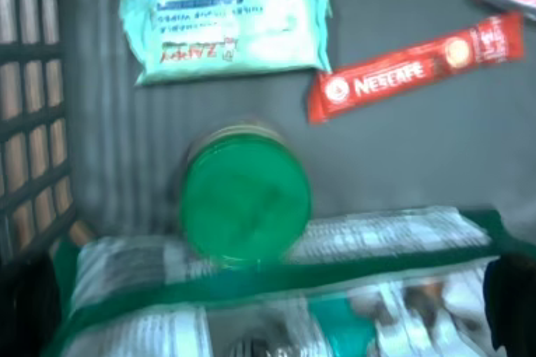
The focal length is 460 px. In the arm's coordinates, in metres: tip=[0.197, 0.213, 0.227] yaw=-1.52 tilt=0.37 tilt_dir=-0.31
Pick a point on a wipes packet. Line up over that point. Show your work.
Wipes packet: pixel (223, 9)
Spot straight below the gripper: (242, 153)
Gap right in the image ≈ -0.008 m
Gap up in the image ≈ 0.074 m
Image right, in the arm's axes = (cos(yaw), sin(yaw)) = (cos(-1.52), sin(-1.52)) = (0.051, -0.999)
Image up, in the arm's axes = (-sin(yaw), cos(yaw)) = (0.999, 0.051)
Move = gap right × image right + gap up × image up = -0.008 × (0.051, -0.999) + 0.074 × (0.999, 0.051) = (0.074, 0.012) m
Target = tip + move = (0.197, 0.213) + (0.074, 0.012) = (0.271, 0.225) m
Distance to move = √(0.074² + 0.012²) = 0.075 m
Already lined up (within 0.02 m)? 0.075 ≥ 0.02, so no
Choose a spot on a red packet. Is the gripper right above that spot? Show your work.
Red packet: pixel (487, 44)
Spot straight below the gripper: (242, 153)
Gap right in the image ≈ 0.165 m
Gap up in the image ≈ 0.057 m
Image right, in the arm's axes = (cos(yaw), sin(yaw)) = (cos(-1.52), sin(-1.52)) = (0.051, -0.999)
Image up, in the arm's axes = (-sin(yaw), cos(yaw)) = (0.999, 0.051)
Move = gap right × image right + gap up × image up = 0.165 × (0.051, -0.999) + 0.057 × (0.999, 0.051) = (0.065, -0.162) m
Target = tip + move = (0.197, 0.213) + (0.065, -0.162) = (0.262, 0.051) m
Distance to move = √(0.065² + (-0.162)²) = 0.175 m
Lined up (within 0.02 m)? 0.175 ≥ 0.02, so no
